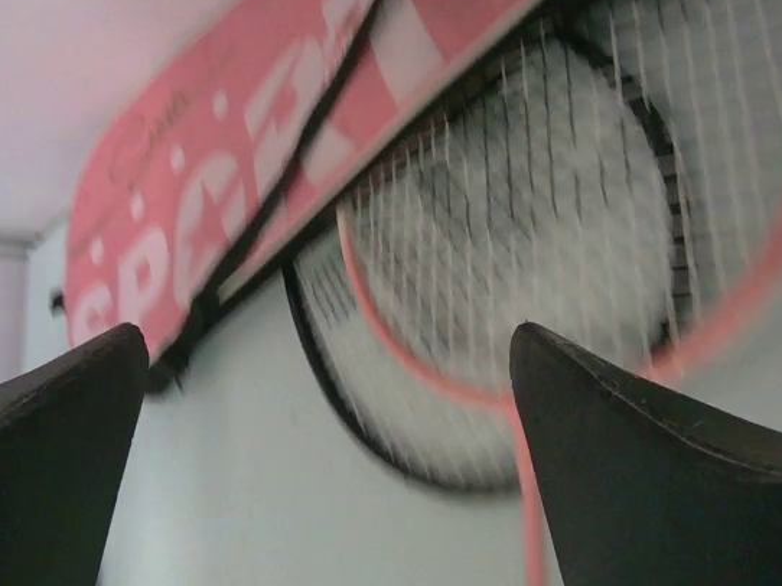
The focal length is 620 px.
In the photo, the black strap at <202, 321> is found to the left of the gripper.
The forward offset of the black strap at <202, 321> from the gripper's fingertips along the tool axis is 13.8 cm.
